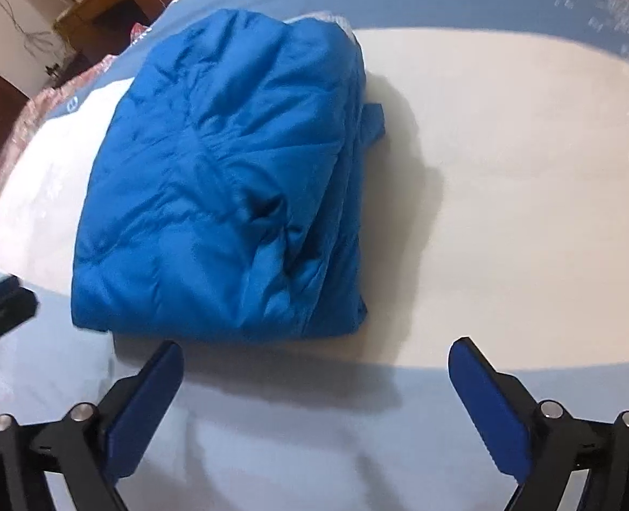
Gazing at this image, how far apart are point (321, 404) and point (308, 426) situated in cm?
1.9

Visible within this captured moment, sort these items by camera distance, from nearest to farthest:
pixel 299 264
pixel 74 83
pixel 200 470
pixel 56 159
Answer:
pixel 299 264, pixel 200 470, pixel 56 159, pixel 74 83

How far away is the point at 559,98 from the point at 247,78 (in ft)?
0.95

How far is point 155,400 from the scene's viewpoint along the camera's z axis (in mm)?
87

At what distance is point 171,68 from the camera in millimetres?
232

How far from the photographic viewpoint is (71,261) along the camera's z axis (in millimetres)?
321

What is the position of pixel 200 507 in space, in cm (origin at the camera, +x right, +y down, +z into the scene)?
(-8.9, 19.8, 19.2)

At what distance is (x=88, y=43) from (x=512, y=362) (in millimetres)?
3206

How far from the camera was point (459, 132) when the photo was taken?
245 millimetres

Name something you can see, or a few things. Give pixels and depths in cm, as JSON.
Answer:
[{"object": "bed", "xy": [557, 181], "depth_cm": 20.9}]

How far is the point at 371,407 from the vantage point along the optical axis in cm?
19.5

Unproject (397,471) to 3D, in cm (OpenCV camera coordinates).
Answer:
(5.3, 14.0, 17.6)

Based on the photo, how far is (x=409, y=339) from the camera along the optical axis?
204mm

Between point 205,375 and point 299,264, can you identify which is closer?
point 299,264

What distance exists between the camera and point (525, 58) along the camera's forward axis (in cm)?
25.6

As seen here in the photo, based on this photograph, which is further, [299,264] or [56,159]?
[56,159]

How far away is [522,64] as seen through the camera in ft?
0.83

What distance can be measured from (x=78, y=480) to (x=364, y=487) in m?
0.19
